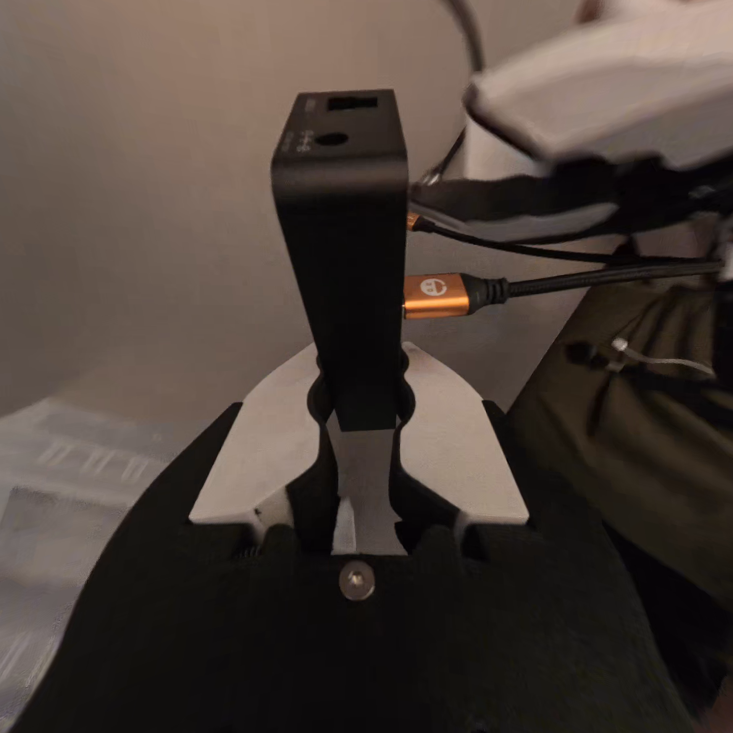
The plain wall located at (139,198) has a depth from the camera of 229 mm.
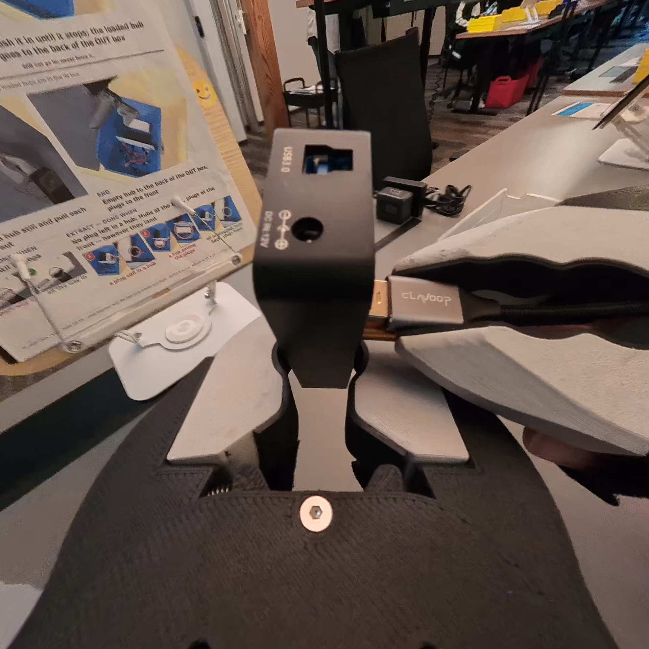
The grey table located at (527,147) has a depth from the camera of 904 mm.
